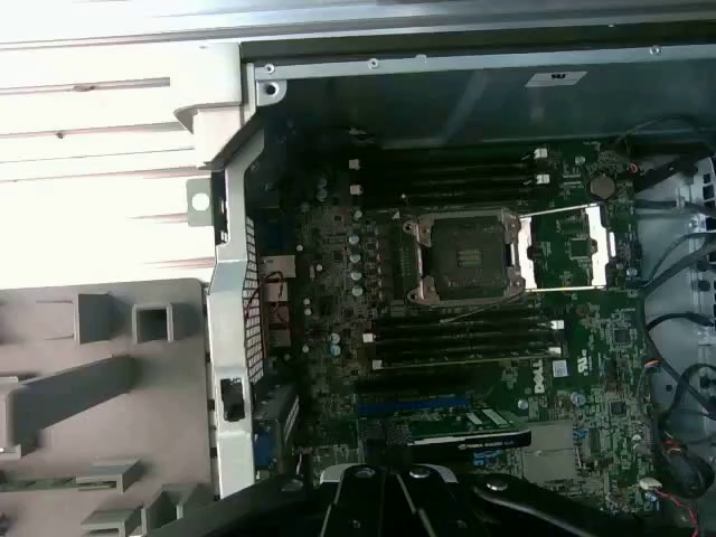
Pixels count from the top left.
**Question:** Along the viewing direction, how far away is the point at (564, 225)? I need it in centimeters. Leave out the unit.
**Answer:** 36.4

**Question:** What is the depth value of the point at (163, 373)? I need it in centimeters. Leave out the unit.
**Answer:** 36.3

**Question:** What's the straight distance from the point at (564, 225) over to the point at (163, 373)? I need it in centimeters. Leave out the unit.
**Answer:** 35.3

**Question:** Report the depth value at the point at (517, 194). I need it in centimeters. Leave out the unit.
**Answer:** 36.1

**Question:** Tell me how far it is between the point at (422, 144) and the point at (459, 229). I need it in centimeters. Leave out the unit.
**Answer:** 7.5

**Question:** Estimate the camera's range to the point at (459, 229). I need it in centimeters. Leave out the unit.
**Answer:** 35.9

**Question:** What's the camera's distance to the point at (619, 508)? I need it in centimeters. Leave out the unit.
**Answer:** 35.6

